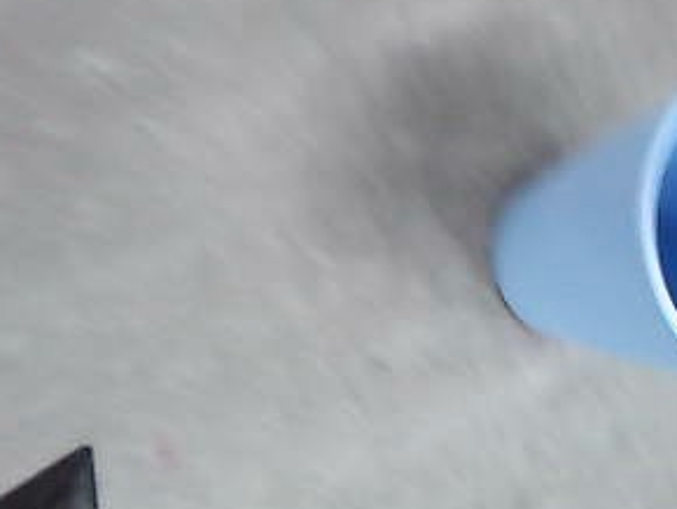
**Question:** Calculate the distance from the point at (271, 3) to the point at (124, 444). (in mm)
**Answer:** Around 141 millimeters

**Question:** Find the depth of the point at (124, 444). (in mm)
**Answer:** Around 309 millimeters

**Question:** So how far away from us is the point at (381, 166) in this picture? (in mm)
**Answer:** Around 340 millimeters

**Question:** Need depth of the point at (43, 157) from the camera. (in mm)
**Answer:** Around 310 millimeters

**Question:** Camera-to-point at (187, 286) range? (in mm)
**Answer:** Around 319 millimeters

**Question:** Give me the direct distance from the point at (43, 157) to the point at (381, 166). (in mm)
**Answer:** Around 102 millimeters

**Question:** What's the distance to the point at (631, 201) from the camera position? (in mm)
**Answer:** Around 243 millimeters

